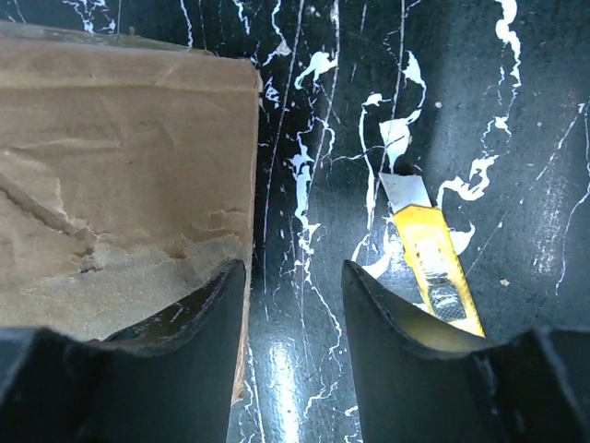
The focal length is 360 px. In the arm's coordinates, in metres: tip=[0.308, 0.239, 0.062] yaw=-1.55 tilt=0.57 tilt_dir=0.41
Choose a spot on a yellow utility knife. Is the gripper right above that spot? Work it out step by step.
Yellow utility knife: pixel (429, 251)
Spot straight below the gripper: (318, 229)
Gap right in the image ≈ 0.058 m
Gap up in the image ≈ -0.004 m
Image right, in the arm's axes = (cos(yaw), sin(yaw)) = (cos(-1.55), sin(-1.55)) = (0.021, -1.000)
Image up, in the arm's axes = (-sin(yaw), cos(yaw)) = (1.000, 0.021)
Move = gap right × image right + gap up × image up = 0.058 × (0.021, -1.000) + (-0.004) × (1.000, 0.021) = (-0.003, -0.058) m
Goal = tip + move = (0.308, 0.239) + (-0.003, -0.058) = (0.305, 0.181) m
Length of the move = √((-0.003)² + (-0.058)²) = 0.058 m
Lined up (within 0.02 m)? 0.058 ≥ 0.02, so no
